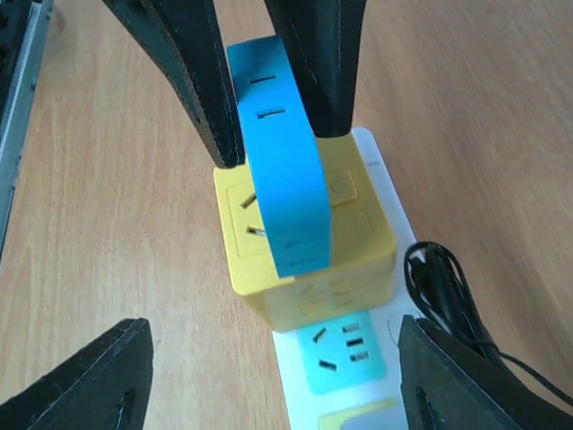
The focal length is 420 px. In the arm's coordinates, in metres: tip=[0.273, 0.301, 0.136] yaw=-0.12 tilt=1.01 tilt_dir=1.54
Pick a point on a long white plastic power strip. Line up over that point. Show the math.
Long white plastic power strip: at (307, 406)
Where the gripper would land: (308, 390)
Error right in the picture: about -0.001 m
Error up in the picture: about -0.006 m
Picture right, in the arm's axes = (cos(yaw), sin(yaw)) = (cos(-0.12), sin(-0.12)) = (0.993, -0.120)
Picture up, in the arm's axes = (-sin(yaw), cos(yaw)) = (0.120, 0.993)
Move = error right * picture right + error up * picture up = -0.001 * (0.993, -0.120) + (-0.006) * (0.120, 0.993) = (-0.002, -0.006) m
New position = tip + move = (0.273, 0.301) + (-0.002, -0.006) = (0.271, 0.295) m
Distance to move = sqrt((-0.002)^2 + (-0.006)^2) = 0.006 m
Lined up before the move (within 0.02 m)? 0.006 < 0.02, so yes
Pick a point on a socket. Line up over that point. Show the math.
Socket: at (341, 353)
Where the gripper would land: (308, 390)
Error right in the picture: about 0.015 m
Error up in the picture: about 0.015 m
Picture right, in the arm's axes = (cos(yaw), sin(yaw)) = (cos(-0.12), sin(-0.12)) = (0.993, -0.120)
Picture up, in the arm's axes = (-sin(yaw), cos(yaw)) = (0.120, 0.993)
Move = error right * picture right + error up * picture up = 0.015 * (0.993, -0.120) + 0.015 * (0.120, 0.993) = (0.017, 0.013) m
New position = tip + move = (0.273, 0.301) + (0.017, 0.013) = (0.290, 0.314) m
Distance to move = sqrt(0.017^2 + 0.013^2) = 0.021 m
Lined up before the move (within 0.02 m)? 0.021 >= 0.02, so no
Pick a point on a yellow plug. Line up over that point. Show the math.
Yellow plug: at (357, 282)
Where the gripper would land: (308, 390)
Error right in the picture: about 0.022 m
Error up in the picture: about 0.032 m
Picture right, in the arm's axes = (cos(yaw), sin(yaw)) = (cos(-0.12), sin(-0.12)) = (0.993, -0.120)
Picture up, in the arm's axes = (-sin(yaw), cos(yaw)) = (0.120, 0.993)
Move = error right * picture right + error up * picture up = 0.022 * (0.993, -0.120) + 0.032 * (0.120, 0.993) = (0.026, 0.029) m
New position = tip + move = (0.273, 0.301) + (0.026, 0.029) = (0.299, 0.330) m
Distance to move = sqrt(0.026^2 + 0.029^2) = 0.039 m
Lined up before the move (within 0.02 m)? 0.039 >= 0.02, so no
